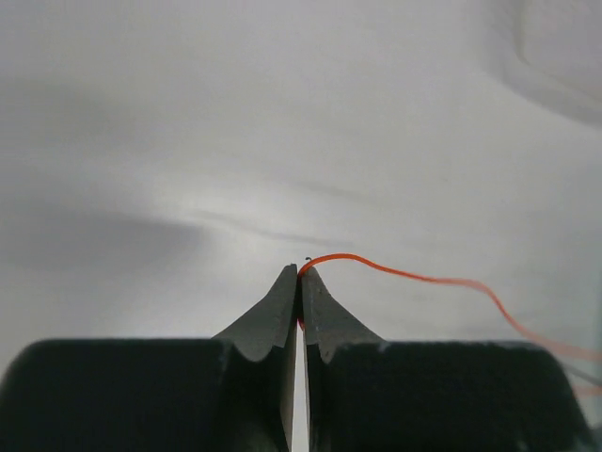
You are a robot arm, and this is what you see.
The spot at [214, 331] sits 227 mm from the camera.
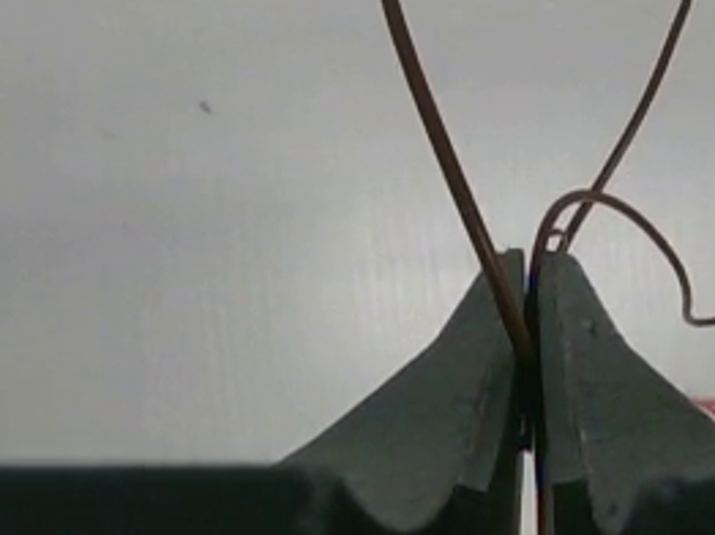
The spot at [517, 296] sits 120 mm from the camera.
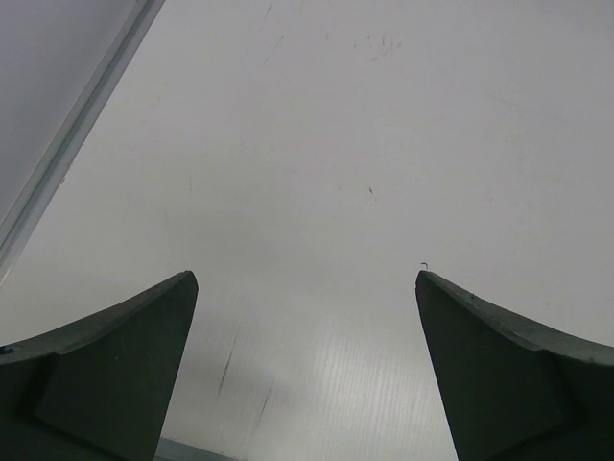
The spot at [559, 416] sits 63 mm from the camera.
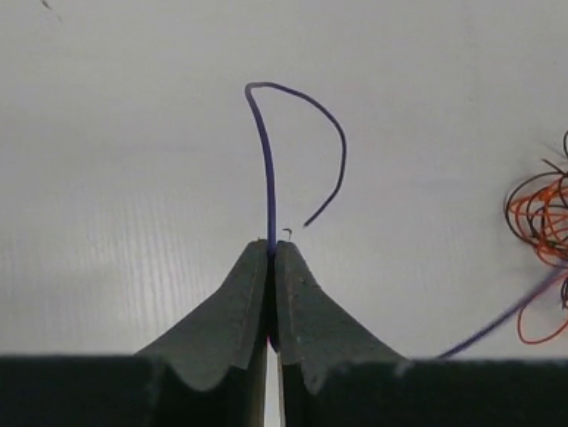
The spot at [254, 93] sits 362 mm from the camera.
